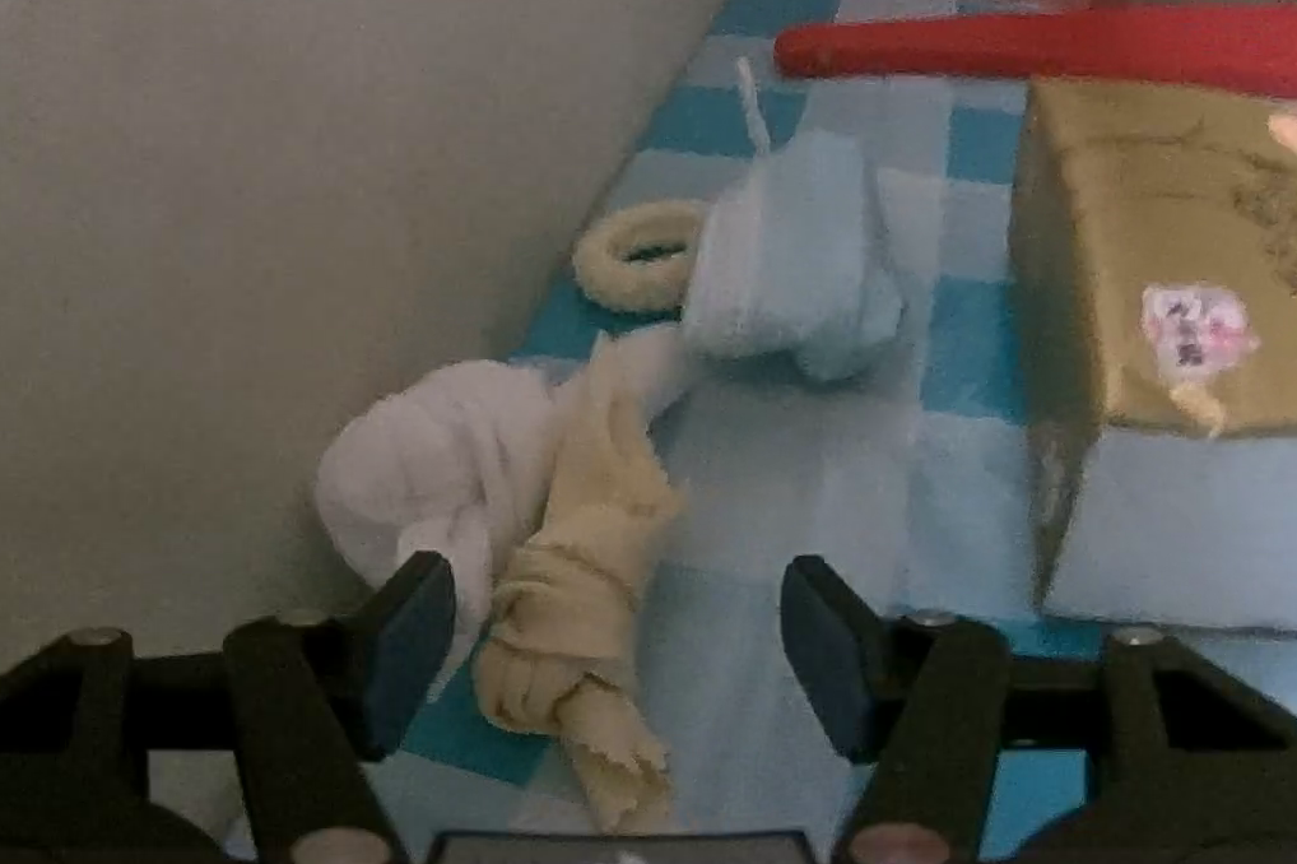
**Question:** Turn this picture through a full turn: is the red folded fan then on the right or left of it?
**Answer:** right

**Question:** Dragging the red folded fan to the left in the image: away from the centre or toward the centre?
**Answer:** toward the centre

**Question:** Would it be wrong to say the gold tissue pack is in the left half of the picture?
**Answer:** yes

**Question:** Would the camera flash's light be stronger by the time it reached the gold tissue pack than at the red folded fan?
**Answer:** yes

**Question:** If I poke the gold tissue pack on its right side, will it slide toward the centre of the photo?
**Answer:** yes

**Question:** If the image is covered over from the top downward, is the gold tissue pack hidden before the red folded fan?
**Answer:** no

